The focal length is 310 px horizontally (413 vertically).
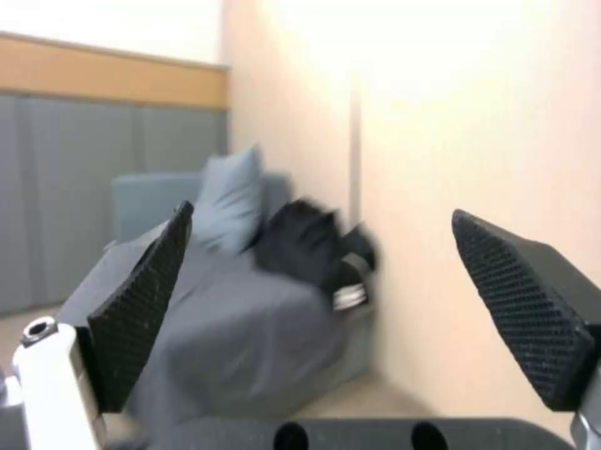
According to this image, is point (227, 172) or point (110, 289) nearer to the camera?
point (110, 289)

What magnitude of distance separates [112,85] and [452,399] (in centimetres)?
195.0

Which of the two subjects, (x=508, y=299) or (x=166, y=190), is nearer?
(x=508, y=299)

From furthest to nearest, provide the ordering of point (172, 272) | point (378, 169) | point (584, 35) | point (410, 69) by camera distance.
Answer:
1. point (378, 169)
2. point (410, 69)
3. point (584, 35)
4. point (172, 272)

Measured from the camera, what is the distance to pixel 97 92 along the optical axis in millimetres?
1665

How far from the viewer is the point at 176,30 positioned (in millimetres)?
1857

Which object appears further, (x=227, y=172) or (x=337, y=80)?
(x=227, y=172)

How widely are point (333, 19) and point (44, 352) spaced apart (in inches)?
51.07

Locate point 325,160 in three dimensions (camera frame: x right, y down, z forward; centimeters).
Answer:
(10.0, -20.3, 129.1)

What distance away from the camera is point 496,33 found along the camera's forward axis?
727mm

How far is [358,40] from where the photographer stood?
1.090 m

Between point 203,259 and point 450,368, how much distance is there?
3.024ft

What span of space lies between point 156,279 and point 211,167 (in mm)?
1650

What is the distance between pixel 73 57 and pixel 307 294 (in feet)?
5.276

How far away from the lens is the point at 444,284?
34.55 inches

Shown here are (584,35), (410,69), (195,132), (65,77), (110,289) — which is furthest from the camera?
(195,132)

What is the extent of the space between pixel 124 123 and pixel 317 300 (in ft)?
4.807

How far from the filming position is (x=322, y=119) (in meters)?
1.284

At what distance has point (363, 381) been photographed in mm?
1075

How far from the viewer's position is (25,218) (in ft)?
5.080

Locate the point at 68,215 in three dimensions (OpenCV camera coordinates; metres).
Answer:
(-1.253, -0.039, 1.642)

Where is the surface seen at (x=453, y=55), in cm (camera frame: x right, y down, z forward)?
(40.7, -34.2, 81.6)

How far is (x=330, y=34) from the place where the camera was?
47.69 inches
